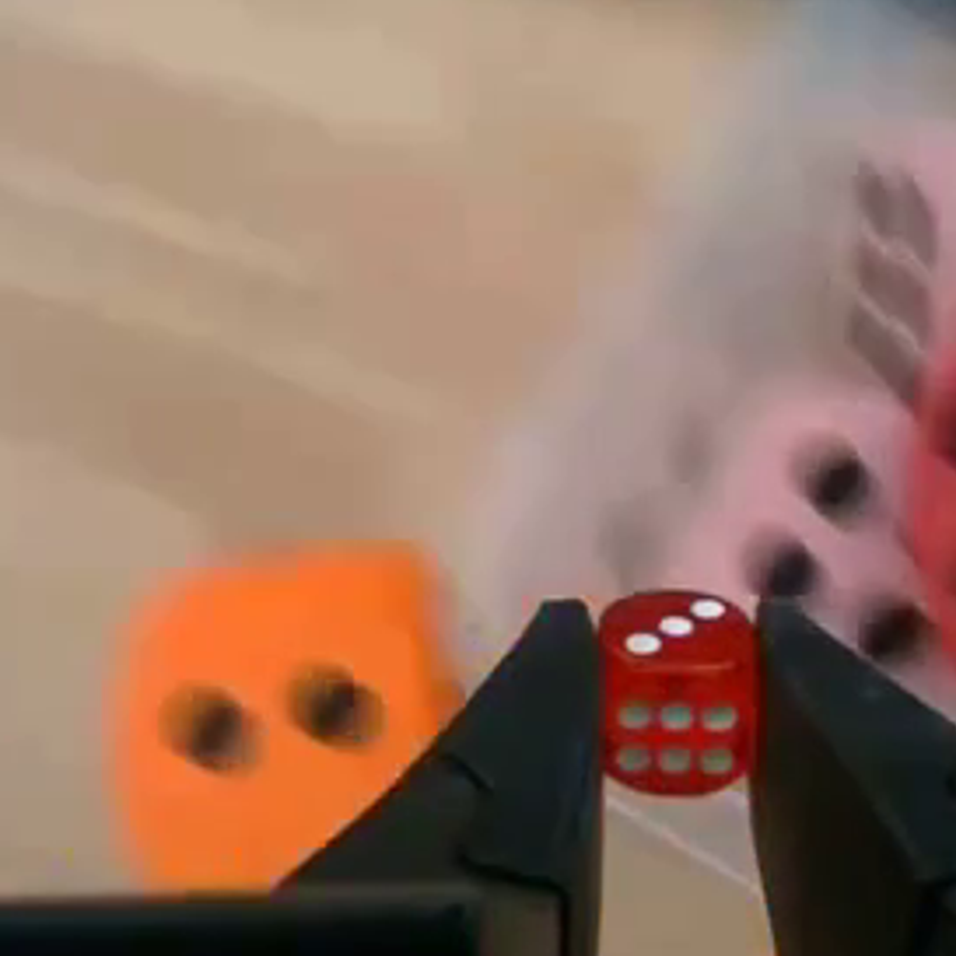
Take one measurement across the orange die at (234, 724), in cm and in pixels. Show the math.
Physical size ≈ 8.0 cm
Edges: (112, 751), (454, 677)
Size in pixels = √((454 - 112)² + (751 - 677)²) = 350 px
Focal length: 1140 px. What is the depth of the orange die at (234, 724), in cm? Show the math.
Distance from the camera = focal length × physical size / size in pixels = 1140 × 8.0 / 350 = 26.1 cm
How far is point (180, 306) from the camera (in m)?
0.378
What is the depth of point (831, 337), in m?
0.360
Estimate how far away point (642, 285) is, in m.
0.369
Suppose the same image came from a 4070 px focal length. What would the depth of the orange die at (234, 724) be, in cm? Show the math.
Distance from the camera = focal length × physical size / size in pixels = 4070 × 8.0 / 350 = 93.0 cm
